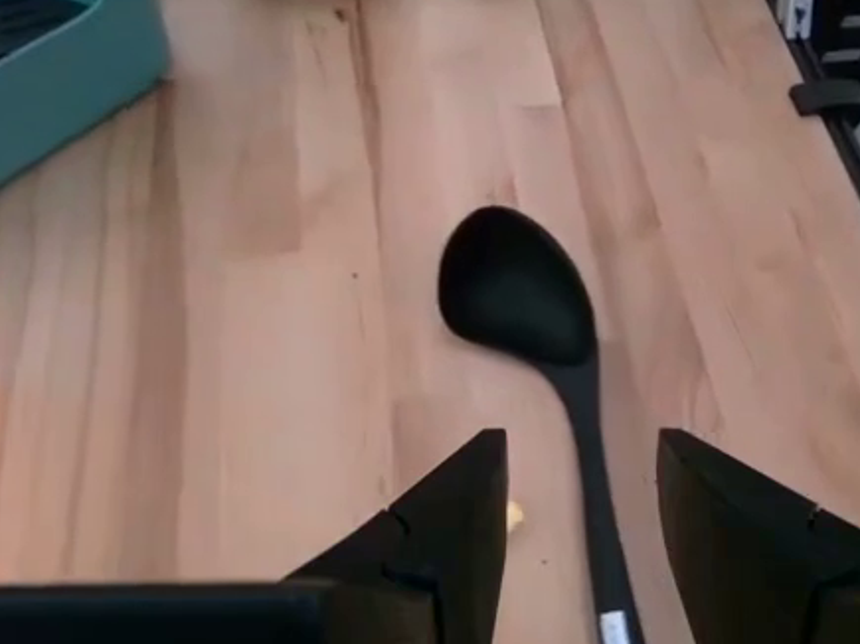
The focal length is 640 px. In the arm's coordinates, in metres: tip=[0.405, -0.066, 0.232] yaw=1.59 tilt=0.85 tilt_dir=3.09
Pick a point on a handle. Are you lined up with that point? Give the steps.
Handle: at (576, 382)
Where the gripper would land, going straight down: (514, 620)
Offset right in the picture ≈ 0.033 m
Offset up in the picture ≈ 0.123 m
Picture right, in the arm's axes = (cos(yaw), sin(yaw)) = (cos(1.59), sin(1.59)) = (-0.019, 1.000)
Picture up, in the arm's axes = (-sin(yaw), cos(yaw)) = (-1.000, -0.019)
Move = offset right * picture right + offset up * picture up = 0.033 * (-0.019, 1.000) + 0.123 * (-1.000, -0.019) = (-0.124, 0.031) m
New position = tip + move = (0.405, -0.066) + (-0.124, 0.031) = (0.281, -0.035) m
Length of the move = sqrt((-0.124)^2 + 0.031^2) = 0.128 m
Lined up (within 0.02 m)? 0.128 >= 0.02, so no
